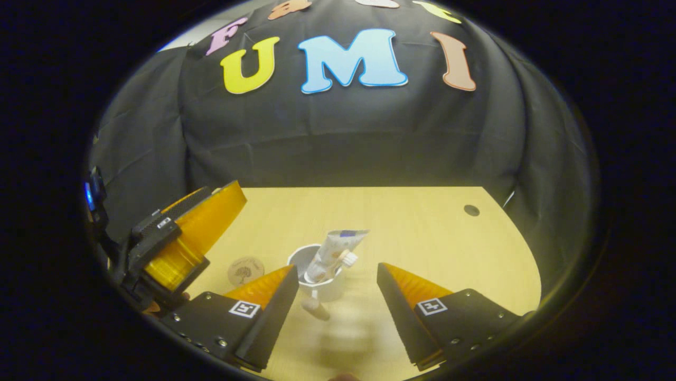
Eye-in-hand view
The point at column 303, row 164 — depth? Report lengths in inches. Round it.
23 inches.
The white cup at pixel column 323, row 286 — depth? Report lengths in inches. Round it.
7 inches.
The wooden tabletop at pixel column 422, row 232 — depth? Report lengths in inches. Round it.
13 inches.
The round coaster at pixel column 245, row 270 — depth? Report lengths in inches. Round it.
11 inches.
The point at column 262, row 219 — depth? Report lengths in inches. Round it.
16 inches.
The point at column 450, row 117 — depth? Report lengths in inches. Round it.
15 inches.
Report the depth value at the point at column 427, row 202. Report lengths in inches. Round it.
16 inches.
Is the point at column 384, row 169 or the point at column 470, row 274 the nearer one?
The point at column 470, row 274.
